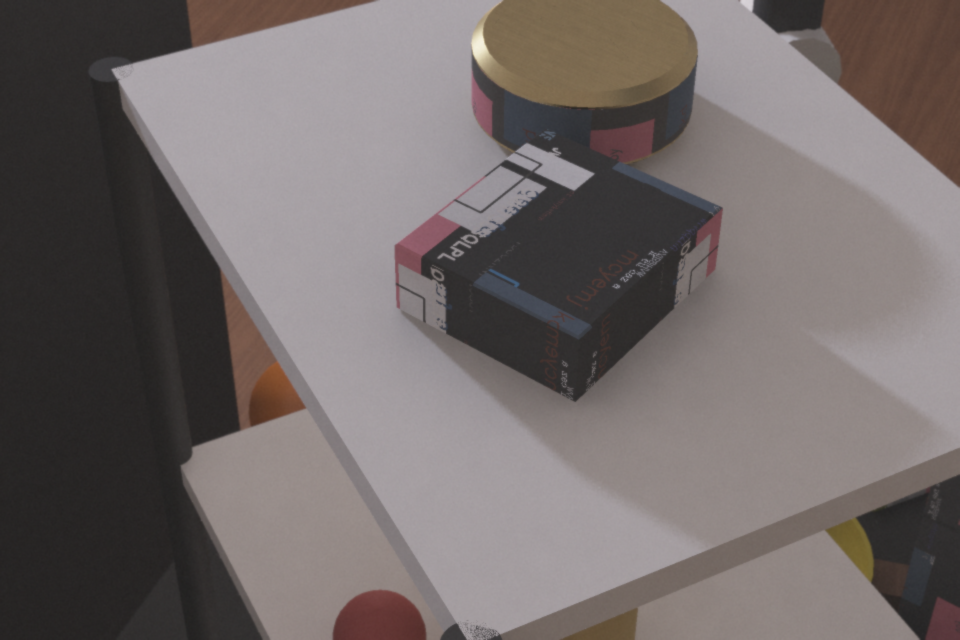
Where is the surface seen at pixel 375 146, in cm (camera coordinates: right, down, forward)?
(-3.9, -6.5, 64.5)

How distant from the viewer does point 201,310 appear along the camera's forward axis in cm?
165.1

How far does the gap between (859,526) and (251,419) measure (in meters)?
0.395

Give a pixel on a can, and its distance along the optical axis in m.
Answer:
[584,74], 0.619 m

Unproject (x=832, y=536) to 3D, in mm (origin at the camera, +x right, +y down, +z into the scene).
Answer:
(222, 136, 1074)

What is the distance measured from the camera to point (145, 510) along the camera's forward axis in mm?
1655

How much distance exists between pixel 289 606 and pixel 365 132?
23.0 centimetres

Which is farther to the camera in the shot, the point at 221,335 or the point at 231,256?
the point at 221,335

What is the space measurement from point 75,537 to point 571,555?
1122 mm

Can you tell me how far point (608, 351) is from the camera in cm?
54.5

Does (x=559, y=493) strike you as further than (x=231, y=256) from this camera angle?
No

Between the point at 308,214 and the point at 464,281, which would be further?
the point at 308,214

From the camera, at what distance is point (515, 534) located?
0.501 metres

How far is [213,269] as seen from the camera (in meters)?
1.651

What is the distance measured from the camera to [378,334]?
0.566 meters

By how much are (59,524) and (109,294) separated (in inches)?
8.28

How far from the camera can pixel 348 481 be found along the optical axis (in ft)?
2.680

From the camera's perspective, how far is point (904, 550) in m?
1.093
